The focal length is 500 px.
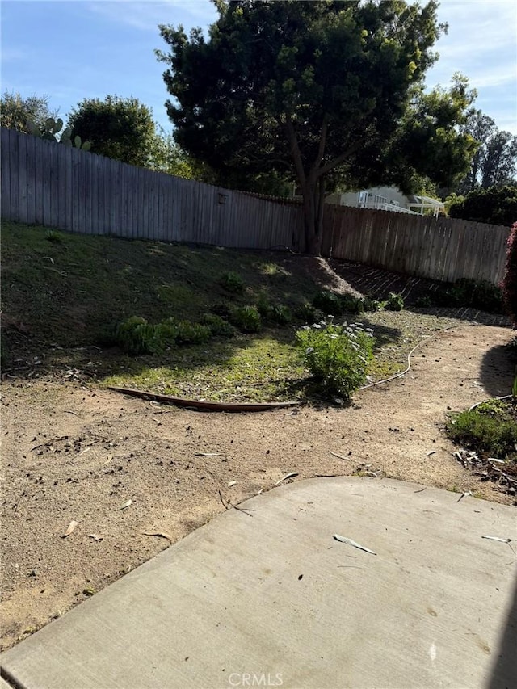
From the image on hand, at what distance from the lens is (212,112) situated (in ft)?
45.4

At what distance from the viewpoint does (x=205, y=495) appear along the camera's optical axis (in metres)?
3.14

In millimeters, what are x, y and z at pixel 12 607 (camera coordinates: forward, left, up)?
(2131, 1053, -1124)

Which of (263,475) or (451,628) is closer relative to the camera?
(451,628)

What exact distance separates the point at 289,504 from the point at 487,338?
7252 mm

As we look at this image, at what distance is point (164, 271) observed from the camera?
9.16 meters

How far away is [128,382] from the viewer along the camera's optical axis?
203 inches

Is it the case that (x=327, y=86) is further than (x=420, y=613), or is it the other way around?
(x=327, y=86)

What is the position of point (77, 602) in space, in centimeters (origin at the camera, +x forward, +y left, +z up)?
(217, 79, -113)

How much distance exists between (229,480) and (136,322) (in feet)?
10.9

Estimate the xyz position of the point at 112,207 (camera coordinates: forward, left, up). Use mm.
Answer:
(10430, 3055, 2877)

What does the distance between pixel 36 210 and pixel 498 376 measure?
26.4 feet

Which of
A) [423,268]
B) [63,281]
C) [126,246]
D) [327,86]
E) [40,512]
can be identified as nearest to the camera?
[40,512]

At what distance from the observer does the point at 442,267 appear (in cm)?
1472

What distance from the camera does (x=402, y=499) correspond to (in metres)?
3.23

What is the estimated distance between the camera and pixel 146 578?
2324 millimetres

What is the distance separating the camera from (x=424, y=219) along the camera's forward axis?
1509 cm

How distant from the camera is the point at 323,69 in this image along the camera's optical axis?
1223 centimetres

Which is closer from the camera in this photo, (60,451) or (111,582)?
(111,582)

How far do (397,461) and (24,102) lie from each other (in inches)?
908

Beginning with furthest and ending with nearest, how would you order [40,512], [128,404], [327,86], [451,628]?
[327,86]
[128,404]
[40,512]
[451,628]

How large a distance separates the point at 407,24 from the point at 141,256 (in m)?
10.5

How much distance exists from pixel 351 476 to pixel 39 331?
415cm
